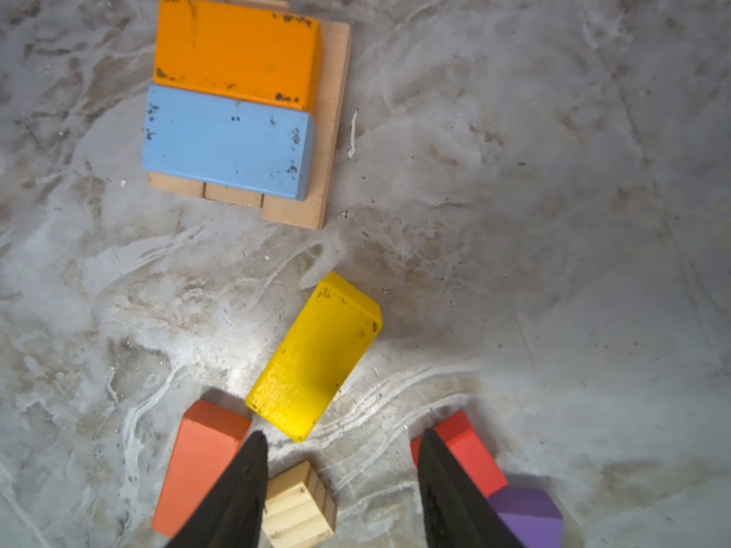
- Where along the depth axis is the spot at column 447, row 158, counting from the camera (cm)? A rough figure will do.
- It's about 14 cm away.
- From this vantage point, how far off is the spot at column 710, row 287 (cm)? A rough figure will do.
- 15 cm from the camera.
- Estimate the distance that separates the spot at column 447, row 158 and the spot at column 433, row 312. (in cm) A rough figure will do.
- Roughly 6 cm in a straight line.
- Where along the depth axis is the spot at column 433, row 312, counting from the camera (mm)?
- I'd estimate 146 mm.
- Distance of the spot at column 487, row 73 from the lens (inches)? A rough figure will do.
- The spot at column 487, row 73 sits about 5 in away.
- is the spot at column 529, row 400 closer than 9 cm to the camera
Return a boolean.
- False
